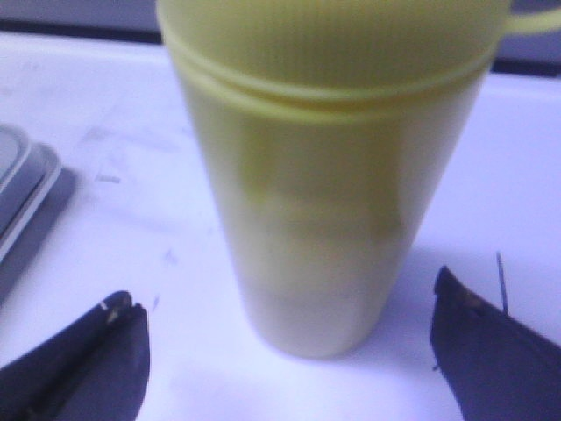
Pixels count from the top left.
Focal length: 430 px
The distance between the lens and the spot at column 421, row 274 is 21.0 centimetres.
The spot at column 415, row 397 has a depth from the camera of 17.6 centimetres.
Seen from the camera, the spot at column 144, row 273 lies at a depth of 21.2 centimetres.
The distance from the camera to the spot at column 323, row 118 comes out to 7.6 centimetres.
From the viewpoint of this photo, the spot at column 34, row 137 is 27.2 centimetres away.
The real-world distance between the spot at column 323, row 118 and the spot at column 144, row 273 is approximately 16.3 centimetres.
